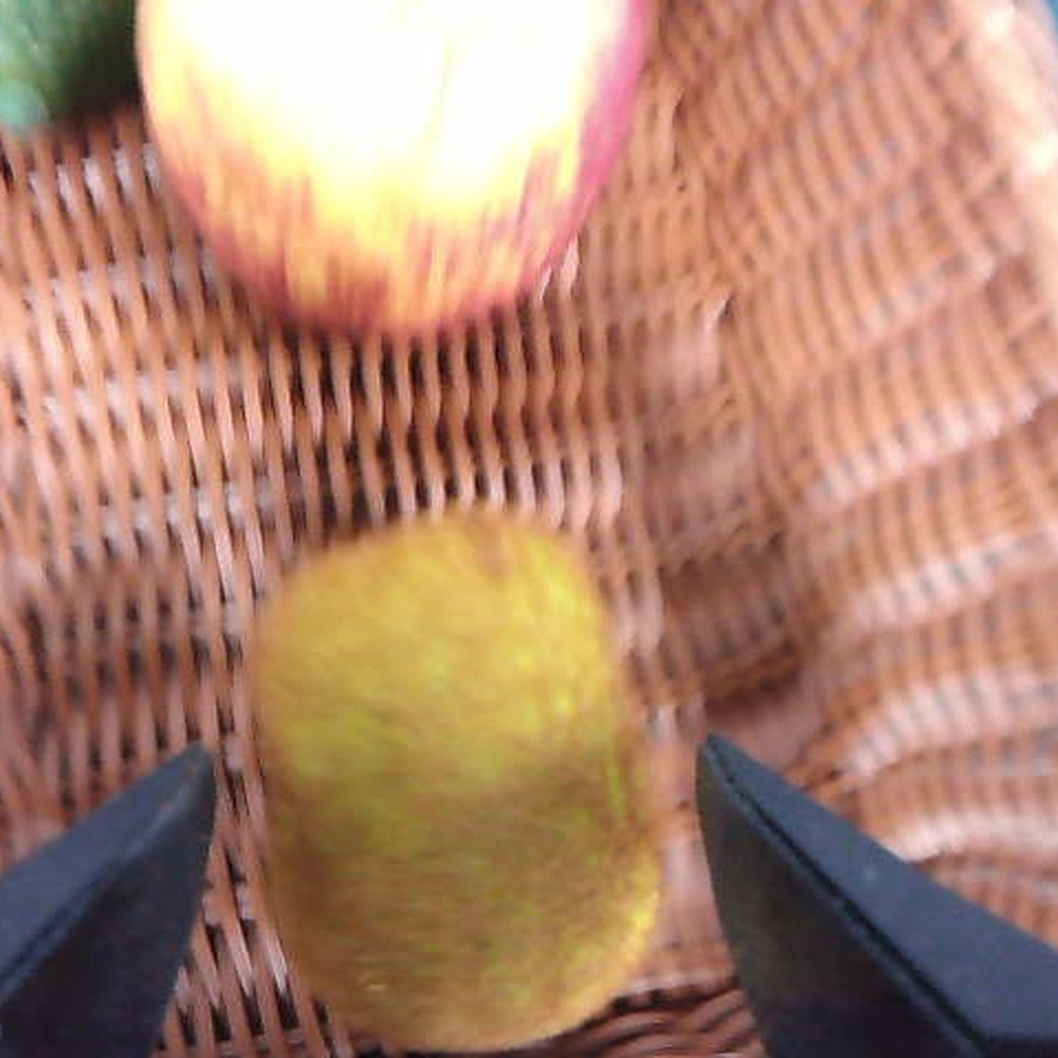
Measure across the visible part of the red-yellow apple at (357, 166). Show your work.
True size ≈ 6.2 cm
Opposite edges: (164, 166), (611, 166)
Size in pixels = 611 - 164 = 447 px
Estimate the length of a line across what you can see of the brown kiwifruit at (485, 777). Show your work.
True size ≈ 5.0 cm
Opposite edges: (265, 798), (649, 763)
Size in pixels = √((649 - 265)² + (798 - 763)²) = 386 px
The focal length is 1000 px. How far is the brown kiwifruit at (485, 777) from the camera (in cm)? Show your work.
Distance = focal length × true size / size in pixels = 1000 × 5.0 / 386 = 13.0 cm
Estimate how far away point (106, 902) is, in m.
0.092
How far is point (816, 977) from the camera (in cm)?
9.0
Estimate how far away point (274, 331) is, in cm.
18.0
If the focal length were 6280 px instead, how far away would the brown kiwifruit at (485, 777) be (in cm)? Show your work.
Distance = focal length × true size / size in pixels = 6280 × 5.0 / 386 = 81.3 cm
